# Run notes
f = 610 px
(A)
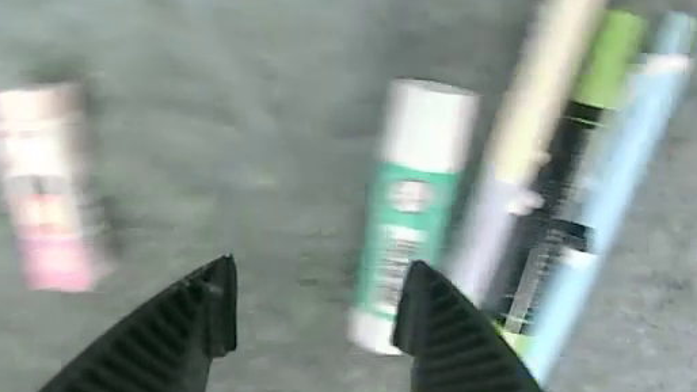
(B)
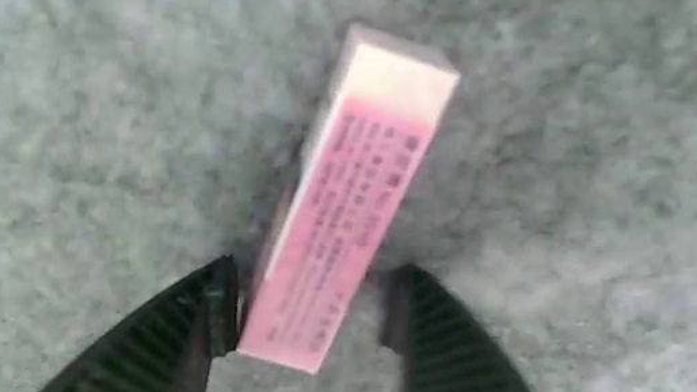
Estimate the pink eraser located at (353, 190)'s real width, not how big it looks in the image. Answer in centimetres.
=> 1.7 cm
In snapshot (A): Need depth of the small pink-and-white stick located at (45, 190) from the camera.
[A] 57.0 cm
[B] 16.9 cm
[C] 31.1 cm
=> B
